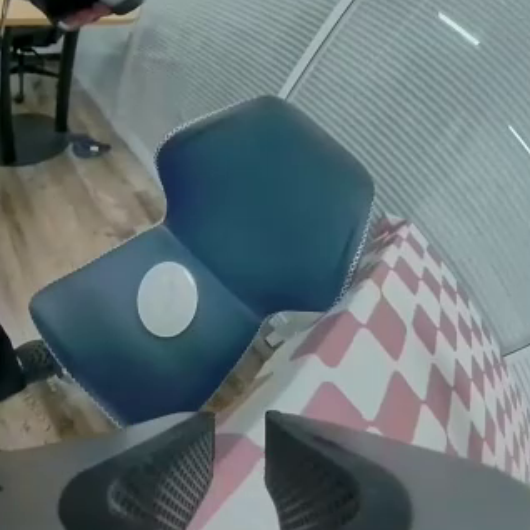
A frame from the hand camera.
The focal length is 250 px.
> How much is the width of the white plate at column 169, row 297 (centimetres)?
Roughly 13.2 cm.
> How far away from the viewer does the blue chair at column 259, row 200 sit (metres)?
The camera is 0.488 m from the blue chair at column 259, row 200.
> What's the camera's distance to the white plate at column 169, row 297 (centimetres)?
Roughly 54.4 cm from the viewpoint.
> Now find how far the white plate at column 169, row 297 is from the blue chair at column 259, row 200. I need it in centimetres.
Around 28.0 cm.
